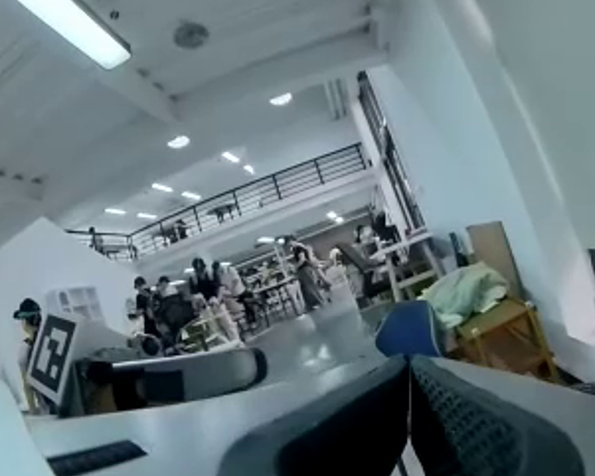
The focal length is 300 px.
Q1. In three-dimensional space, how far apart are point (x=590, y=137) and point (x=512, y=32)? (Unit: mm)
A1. 580 millimetres

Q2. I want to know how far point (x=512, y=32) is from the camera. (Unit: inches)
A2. 33.2 inches

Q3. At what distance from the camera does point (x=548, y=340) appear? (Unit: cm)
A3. 112.7 centimetres

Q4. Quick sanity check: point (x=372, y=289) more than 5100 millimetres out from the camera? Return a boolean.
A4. false

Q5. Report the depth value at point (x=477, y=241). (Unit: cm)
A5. 168.4 centimetres

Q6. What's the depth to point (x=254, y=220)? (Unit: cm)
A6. 414.7 centimetres

